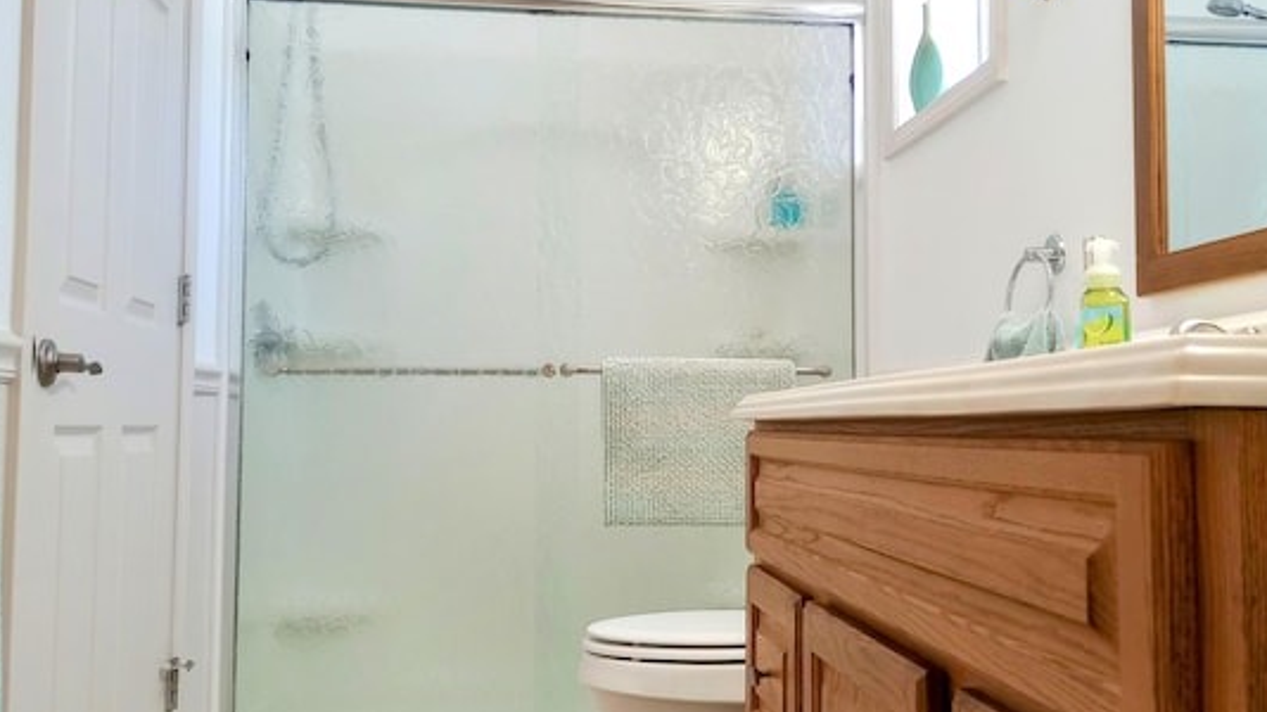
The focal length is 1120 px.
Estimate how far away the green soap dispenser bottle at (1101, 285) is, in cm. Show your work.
Endpoints: (1103, 236), (1103, 346)
Actual span ≈ 12.6 cm
Span in pixels = 346 − 236 = 110 px
Depth = focal length × actual span ÷ span in pixels = 1120 × 12.6 ÷ 110 = 128.3 cm
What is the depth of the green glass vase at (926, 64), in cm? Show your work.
Endpoints: (926, 2), (926, 107)
Actual span ≈ 21.4 cm
Span in pixels = 107 − 2 = 105 px
Depth = focal length × actual span ÷ span in pixels = 1120 × 21.4 ÷ 105 = 228.3 cm
